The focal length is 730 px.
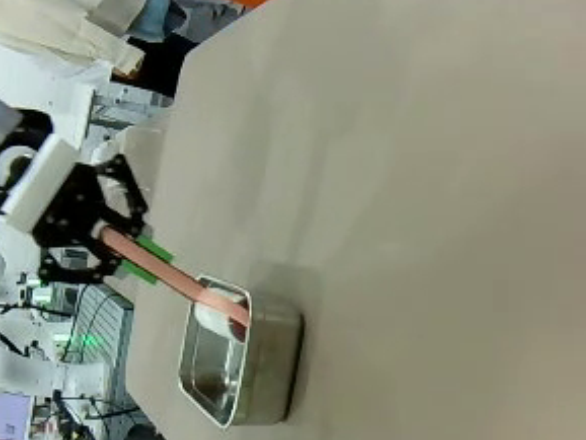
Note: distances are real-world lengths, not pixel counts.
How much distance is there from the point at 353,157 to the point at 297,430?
0.241 m

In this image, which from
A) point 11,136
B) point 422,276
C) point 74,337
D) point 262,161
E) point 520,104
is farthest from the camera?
point 74,337

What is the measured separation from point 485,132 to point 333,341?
0.223 meters

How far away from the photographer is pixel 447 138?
1.661 ft

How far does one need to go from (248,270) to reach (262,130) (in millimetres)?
164

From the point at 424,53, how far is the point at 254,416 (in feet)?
1.105

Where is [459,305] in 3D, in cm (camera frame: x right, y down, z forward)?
(10.5, 5.4, 45.6)

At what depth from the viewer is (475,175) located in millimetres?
467

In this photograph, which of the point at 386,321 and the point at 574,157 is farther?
the point at 386,321

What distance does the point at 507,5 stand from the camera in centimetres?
46.8

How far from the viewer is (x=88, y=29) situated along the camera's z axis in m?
1.805

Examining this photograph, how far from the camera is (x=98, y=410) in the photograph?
6.973 ft

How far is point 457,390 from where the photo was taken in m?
0.438

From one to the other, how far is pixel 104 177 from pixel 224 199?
0.977 ft

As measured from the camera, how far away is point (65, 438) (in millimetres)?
2499

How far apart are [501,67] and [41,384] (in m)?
1.949

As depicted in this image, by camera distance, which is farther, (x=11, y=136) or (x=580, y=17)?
(x=11, y=136)

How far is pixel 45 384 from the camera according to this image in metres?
2.101

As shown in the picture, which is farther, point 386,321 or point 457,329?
point 386,321

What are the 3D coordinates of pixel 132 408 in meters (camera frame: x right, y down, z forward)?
(-0.490, 0.564, 2.140)

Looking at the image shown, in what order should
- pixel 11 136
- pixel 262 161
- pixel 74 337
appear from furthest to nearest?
pixel 74 337
pixel 262 161
pixel 11 136

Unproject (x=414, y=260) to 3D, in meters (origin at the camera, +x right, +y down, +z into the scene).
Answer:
(0.086, 0.028, 0.513)

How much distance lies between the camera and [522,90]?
44.1 centimetres
